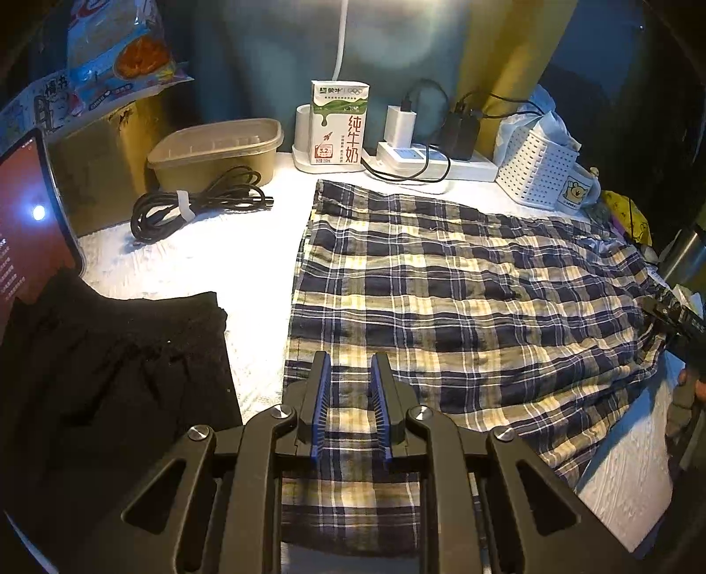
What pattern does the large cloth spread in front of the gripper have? It has a plaid pattern of dark blue, cream and white.
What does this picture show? A two-jawed gripper reaches over a white table where a checked cloth and a black garment lie, with a milk carton, a lidded tub, cables, chargers and a white basket behind them.
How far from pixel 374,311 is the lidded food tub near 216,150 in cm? 23.4 centimeters
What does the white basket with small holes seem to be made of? It seems to be made of plastic.
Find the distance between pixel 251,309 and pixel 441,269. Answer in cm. 15.0 centimeters
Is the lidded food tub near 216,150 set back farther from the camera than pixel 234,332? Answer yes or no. Yes
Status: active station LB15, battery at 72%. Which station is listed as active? Station LB15
